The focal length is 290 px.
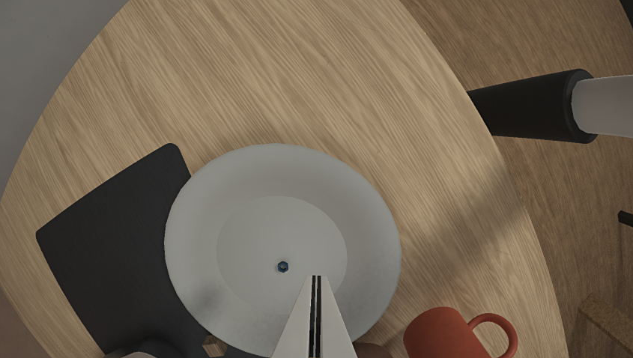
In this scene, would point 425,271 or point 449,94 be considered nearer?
point 449,94

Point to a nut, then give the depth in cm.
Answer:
(282,269), 27.3 cm

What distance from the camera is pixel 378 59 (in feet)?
0.808

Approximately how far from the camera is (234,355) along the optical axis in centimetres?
30.0

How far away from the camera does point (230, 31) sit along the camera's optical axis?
242 millimetres

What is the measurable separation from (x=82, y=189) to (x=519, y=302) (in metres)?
0.563

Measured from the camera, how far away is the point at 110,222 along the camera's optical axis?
0.896 ft

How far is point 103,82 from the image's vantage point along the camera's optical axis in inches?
9.75

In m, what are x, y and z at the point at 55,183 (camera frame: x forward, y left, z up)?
(0.267, 0.333, -0.005)

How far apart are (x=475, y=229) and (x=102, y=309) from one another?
0.479 m

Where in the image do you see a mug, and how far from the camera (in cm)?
(452,335), 23.6 cm

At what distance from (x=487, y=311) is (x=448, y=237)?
130 mm

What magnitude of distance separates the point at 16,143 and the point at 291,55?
1.760 feet

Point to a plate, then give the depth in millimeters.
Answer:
[271,227], 268 millimeters

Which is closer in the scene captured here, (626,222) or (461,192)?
(461,192)

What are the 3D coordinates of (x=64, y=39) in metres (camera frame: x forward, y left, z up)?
(0.273, 0.363, 0.201)

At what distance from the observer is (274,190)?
0.260 m

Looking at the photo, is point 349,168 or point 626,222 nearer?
point 349,168

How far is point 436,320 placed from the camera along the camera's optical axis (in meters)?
0.266

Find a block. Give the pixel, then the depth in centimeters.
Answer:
(214, 346), 27.6 centimeters

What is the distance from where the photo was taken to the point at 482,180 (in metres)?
0.264
